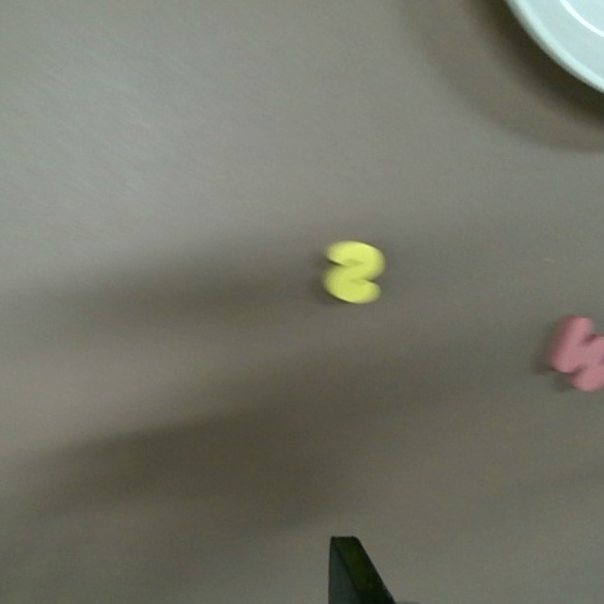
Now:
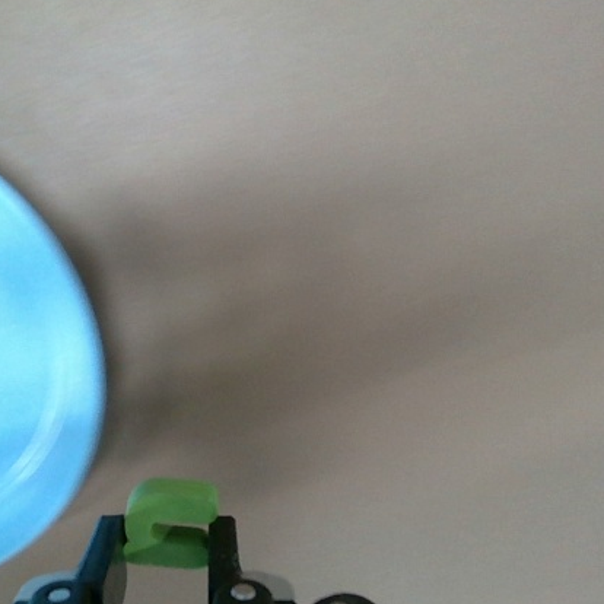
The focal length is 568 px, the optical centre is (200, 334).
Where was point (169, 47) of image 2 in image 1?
out of view
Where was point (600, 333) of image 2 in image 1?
[293, 530]
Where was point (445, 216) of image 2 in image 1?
[134, 410]
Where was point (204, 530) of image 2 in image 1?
on the gripper
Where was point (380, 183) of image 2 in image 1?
[70, 374]
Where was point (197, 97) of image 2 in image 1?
out of view
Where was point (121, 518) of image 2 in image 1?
on the gripper
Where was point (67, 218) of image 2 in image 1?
out of view
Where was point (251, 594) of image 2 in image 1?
on the gripper
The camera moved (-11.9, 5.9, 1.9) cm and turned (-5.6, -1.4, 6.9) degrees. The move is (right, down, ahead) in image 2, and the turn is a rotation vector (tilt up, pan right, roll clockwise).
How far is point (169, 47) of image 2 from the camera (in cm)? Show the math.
Same point in image 1: out of view, so can't triangulate
Estimated depth ≈ 20.4 cm
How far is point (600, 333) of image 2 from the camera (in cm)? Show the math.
Same point in image 1: (293, 530)
Lens distortion: small
Corrected for the turn = (293, 530) rotated by (5.6, 1.4, -6.9) degrees = (324, 458)
Parallax in x = 324 − 600 = -276 px
Pixels from centre = 324 − 200 = 124 px
Depth = (focal length × move right − pixels from centre × move ahead) ÷ parallax = (568 × (-11.9) − 124 × 1.9) ÷ (-276) = (-6759.2 − 235.6) ÷ (-276) = -6994.8 ÷ (-276) = 25.3 cm
